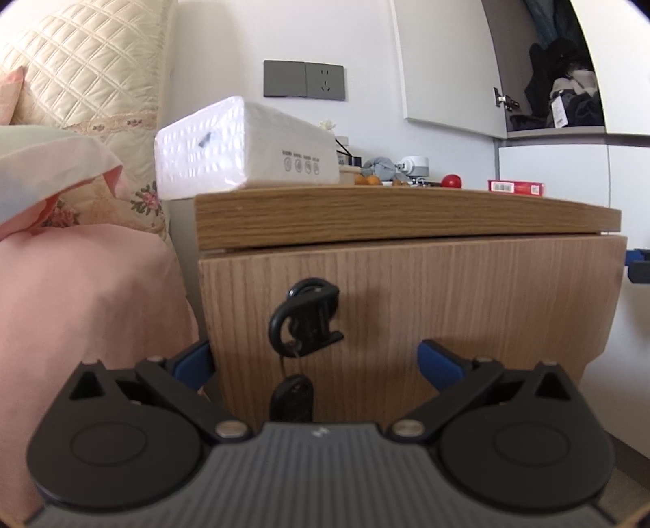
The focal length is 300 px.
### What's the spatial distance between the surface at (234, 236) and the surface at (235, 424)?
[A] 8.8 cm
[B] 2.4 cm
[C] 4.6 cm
[A]

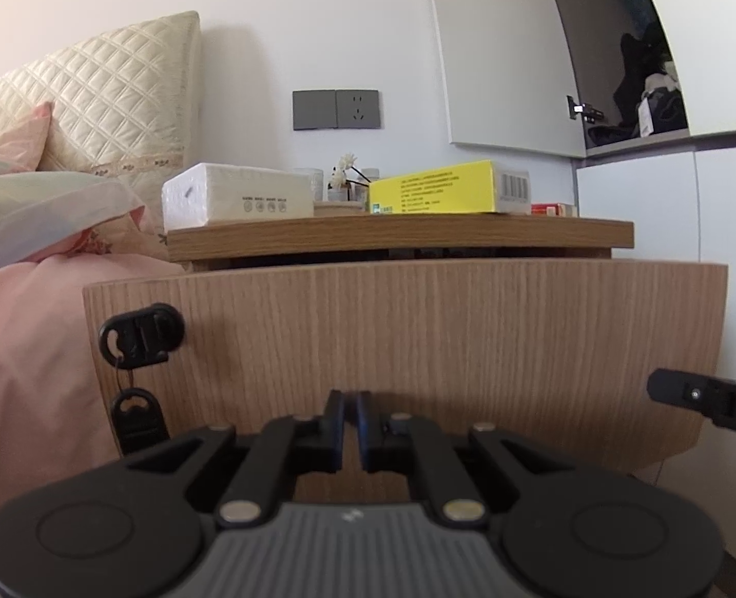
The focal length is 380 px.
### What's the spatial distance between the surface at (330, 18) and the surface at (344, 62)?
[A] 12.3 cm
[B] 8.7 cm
[A]

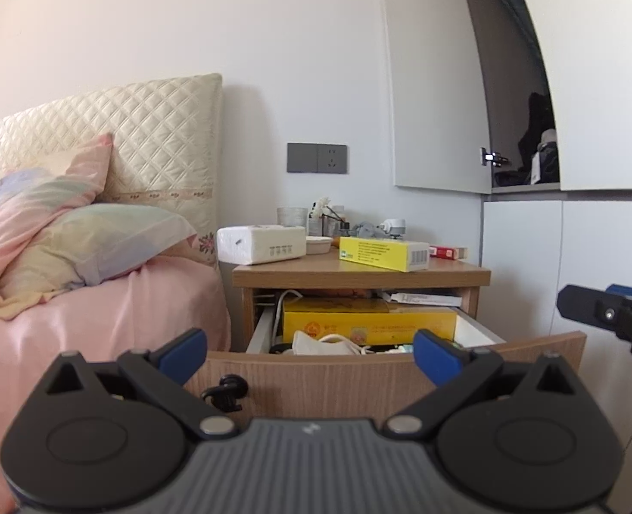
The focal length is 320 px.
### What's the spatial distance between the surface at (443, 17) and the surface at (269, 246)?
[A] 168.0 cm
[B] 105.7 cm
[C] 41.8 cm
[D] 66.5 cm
[B]

